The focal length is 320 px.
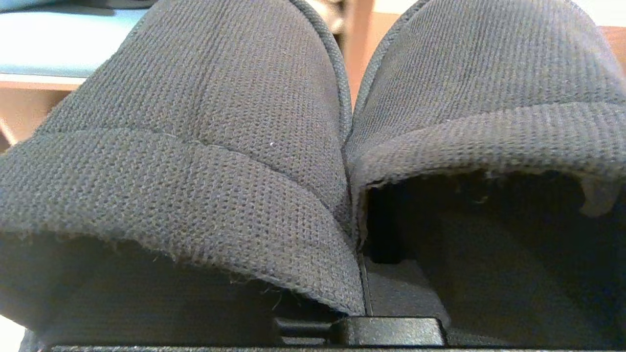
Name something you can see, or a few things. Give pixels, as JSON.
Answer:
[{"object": "slippers", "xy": [220, 122]}]

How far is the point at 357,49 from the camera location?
0.635m

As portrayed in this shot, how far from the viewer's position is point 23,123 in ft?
2.516
